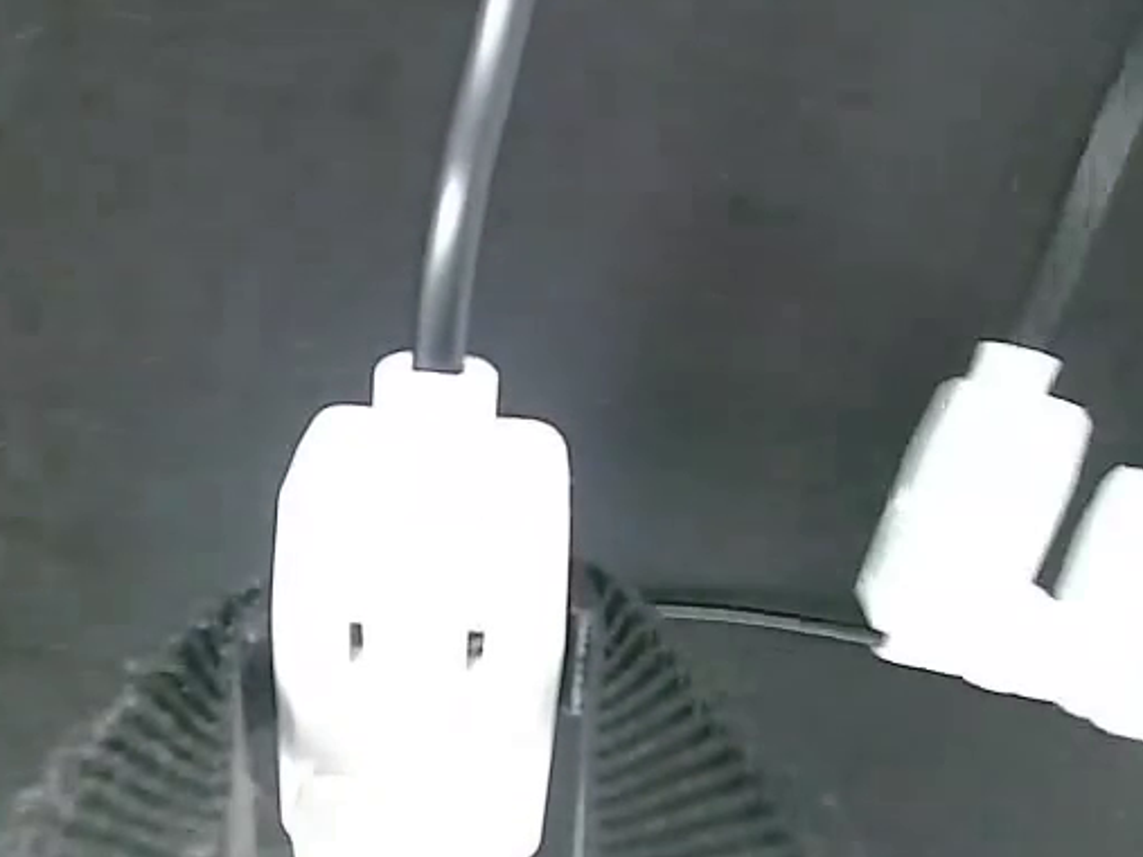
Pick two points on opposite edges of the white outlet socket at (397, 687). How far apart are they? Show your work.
True size ~ 3.3 cm
Edges: (274, 684), (558, 691)
Apparent size = sqrt((558 - 274)**2 + (691 - 684)**2) = 284 px
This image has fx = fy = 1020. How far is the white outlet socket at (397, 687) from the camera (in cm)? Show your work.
Distance from the camera = focal length * true size / apparent size = 1020 * 3.3 / 284 = 11.9 cm
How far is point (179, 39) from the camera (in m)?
0.17
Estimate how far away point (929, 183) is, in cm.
18.7
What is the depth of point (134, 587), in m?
0.20
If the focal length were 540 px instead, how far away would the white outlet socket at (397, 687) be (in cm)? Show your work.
Distance from the camera = focal length * true size / apparent size = 540 * 3.3 / 284 = 6.3 cm
